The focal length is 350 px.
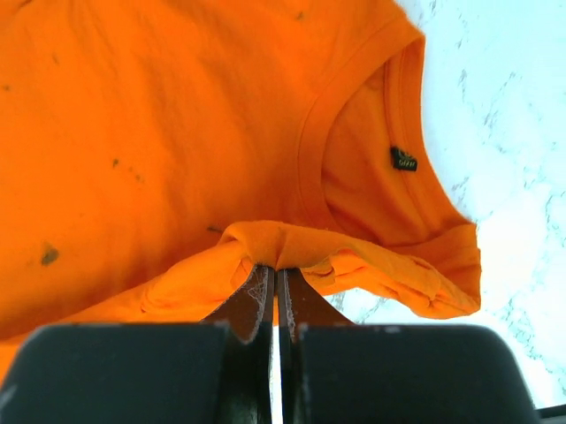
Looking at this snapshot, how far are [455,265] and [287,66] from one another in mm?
186

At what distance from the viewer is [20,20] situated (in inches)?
9.02

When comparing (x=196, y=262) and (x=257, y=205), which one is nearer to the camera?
(x=196, y=262)

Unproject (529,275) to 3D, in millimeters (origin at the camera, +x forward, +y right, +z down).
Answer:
(271, 197, 50)

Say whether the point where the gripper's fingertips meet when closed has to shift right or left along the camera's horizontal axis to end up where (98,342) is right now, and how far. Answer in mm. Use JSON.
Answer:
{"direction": "left", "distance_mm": 16}

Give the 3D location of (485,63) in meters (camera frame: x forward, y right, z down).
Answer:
(0.225, 0.134, -0.098)

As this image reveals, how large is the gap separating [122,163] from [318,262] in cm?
19.1

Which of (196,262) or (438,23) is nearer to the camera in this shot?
(196,262)

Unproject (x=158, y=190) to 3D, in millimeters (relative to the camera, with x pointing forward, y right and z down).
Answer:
(262, -93, -17)

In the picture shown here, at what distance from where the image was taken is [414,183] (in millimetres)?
245

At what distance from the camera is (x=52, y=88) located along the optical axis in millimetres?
242

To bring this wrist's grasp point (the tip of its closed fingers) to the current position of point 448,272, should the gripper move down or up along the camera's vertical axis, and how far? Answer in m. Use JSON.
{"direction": "down", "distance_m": 0.023}

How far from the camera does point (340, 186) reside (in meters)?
0.253

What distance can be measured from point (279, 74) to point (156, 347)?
0.738ft

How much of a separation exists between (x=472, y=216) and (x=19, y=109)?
34.3cm

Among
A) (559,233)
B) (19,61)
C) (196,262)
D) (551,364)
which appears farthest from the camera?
(551,364)

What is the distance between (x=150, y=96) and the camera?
24.0 cm

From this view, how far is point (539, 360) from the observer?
0.297 meters

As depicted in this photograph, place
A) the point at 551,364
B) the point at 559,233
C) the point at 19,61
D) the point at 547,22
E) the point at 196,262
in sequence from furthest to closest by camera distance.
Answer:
the point at 551,364 → the point at 559,233 → the point at 19,61 → the point at 547,22 → the point at 196,262

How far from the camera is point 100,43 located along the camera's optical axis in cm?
23.0

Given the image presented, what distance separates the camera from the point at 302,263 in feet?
0.424

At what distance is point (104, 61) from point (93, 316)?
0.191 metres

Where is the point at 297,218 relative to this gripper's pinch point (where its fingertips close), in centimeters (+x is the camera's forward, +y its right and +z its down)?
(11.4, 1.4, -1.6)

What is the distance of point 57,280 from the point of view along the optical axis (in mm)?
294

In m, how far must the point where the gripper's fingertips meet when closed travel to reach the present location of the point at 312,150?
0.118

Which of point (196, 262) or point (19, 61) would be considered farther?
point (19, 61)

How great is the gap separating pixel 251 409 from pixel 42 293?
31.7cm
